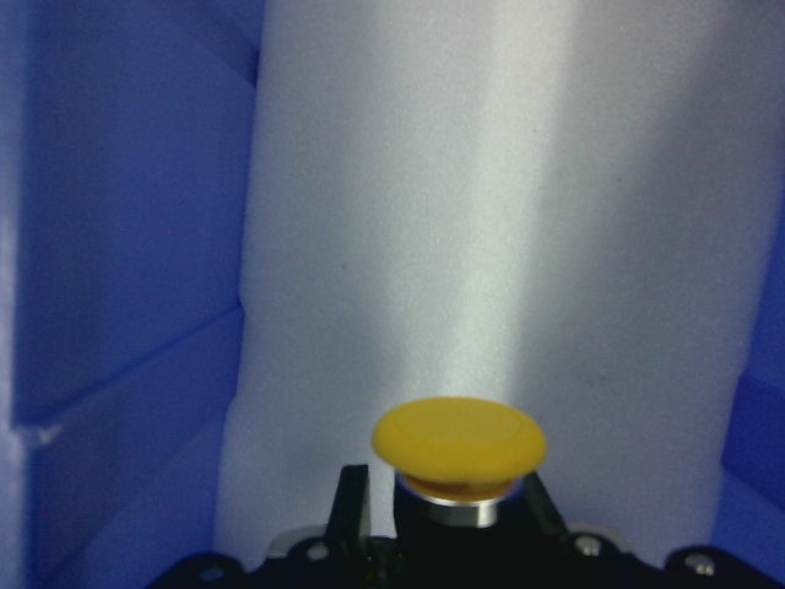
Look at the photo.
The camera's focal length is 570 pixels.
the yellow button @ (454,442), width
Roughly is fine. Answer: About 4 centimeters.
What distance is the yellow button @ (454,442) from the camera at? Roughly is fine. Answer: About 14 centimeters.
